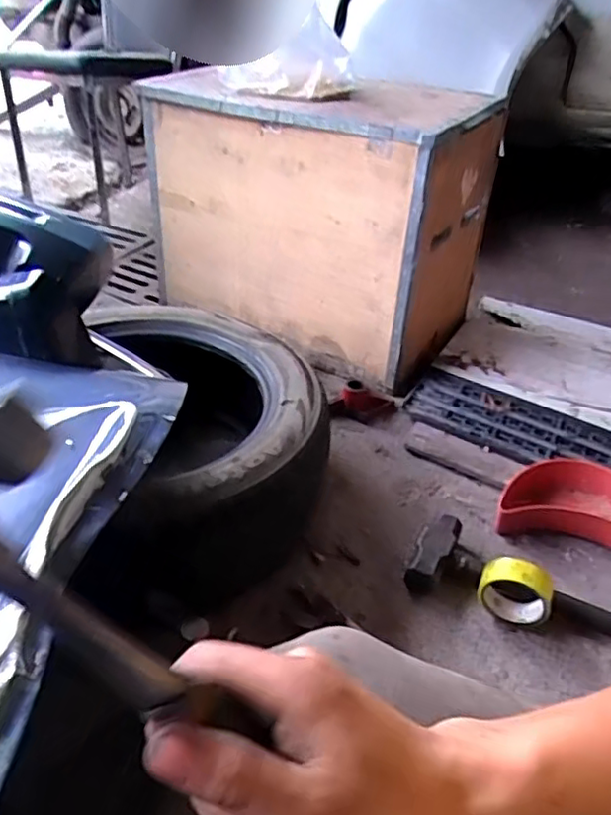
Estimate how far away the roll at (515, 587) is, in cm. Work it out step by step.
Edges: (477, 590), (554, 590)
True span ≈ 11.2 cm
Span in pixels = 554 - 477 = 77 px
Focal length ≈ 640 px
Distance from the camera = focal length * true span / span in pixels = 640 * 11.2 / 77 = 93.1 cm
